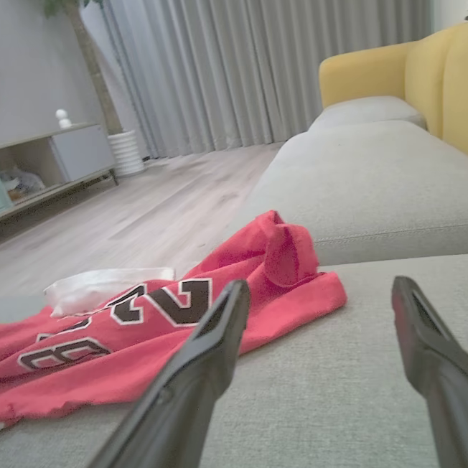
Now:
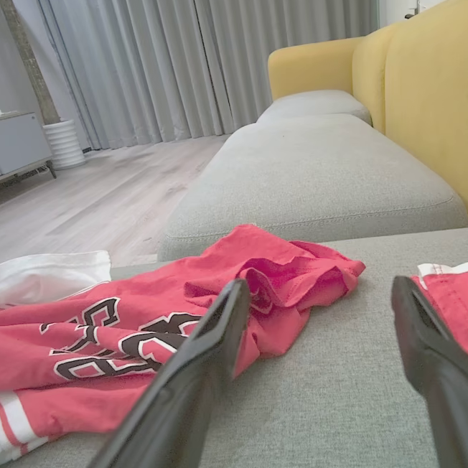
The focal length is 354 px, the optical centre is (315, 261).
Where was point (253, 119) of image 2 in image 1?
[303, 127]
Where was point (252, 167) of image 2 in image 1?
[309, 177]
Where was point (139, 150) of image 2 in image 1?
[194, 158]
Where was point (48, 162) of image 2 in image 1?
[111, 170]
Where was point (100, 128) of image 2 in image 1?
[158, 137]
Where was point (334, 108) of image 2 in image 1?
[388, 114]
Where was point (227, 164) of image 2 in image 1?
[283, 174]
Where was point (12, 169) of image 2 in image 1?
[79, 176]
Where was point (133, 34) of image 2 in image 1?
[191, 47]
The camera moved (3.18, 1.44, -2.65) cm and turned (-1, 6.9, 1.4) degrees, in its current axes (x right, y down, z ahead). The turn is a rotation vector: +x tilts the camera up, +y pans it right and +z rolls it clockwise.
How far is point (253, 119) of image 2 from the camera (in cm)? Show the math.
Same point in image 1: (303, 127)
Lens distortion: small
Without the rotation = (303, 127) rotated by (1, -6.9, -1.4) degrees = (256, 119)
Disparity in x = 256 − 253 = 3 px, too small to triangulate
Depth by eye ≈ 346.3 cm
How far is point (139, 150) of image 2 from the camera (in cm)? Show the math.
Same point in image 1: (194, 158)
Lens distortion: small
Without the rotation = (194, 158) rotated by (1, -6.9, -1.4) degrees = (141, 149)
Disparity in x = 141 − 139 = 2 px, too small to triangulate
Depth by eye ≈ 323.7 cm
